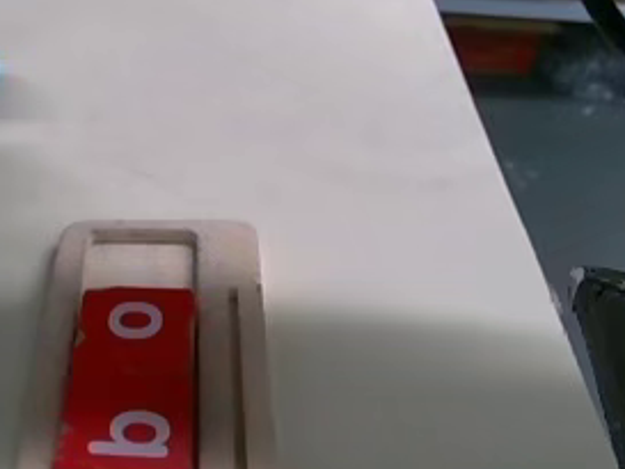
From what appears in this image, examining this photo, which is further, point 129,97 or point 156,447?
point 129,97

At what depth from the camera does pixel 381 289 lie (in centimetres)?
28.9

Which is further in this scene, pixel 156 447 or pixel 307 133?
pixel 307 133

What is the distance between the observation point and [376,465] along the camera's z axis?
233mm

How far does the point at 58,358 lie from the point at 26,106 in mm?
147

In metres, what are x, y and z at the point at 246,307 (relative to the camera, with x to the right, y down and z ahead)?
(-0.020, 0.022, 0.269)

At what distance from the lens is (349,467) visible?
0.231 meters

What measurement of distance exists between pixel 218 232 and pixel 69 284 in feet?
0.176

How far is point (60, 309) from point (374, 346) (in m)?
0.093

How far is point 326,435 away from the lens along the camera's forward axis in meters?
0.238

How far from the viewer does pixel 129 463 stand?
0.212m

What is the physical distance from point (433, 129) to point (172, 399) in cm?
18.8

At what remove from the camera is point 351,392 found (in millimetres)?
252

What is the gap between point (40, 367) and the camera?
243 millimetres

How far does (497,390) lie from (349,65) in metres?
0.197

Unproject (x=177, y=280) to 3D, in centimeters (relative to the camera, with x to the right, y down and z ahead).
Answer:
(-4.2, 1.4, 27.7)

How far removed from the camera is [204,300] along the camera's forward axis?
26.9 centimetres

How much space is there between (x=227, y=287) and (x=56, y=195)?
7.9 centimetres

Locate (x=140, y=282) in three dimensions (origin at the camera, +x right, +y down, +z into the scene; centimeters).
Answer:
(-5.3, 1.5, 27.3)

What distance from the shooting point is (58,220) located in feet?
0.982
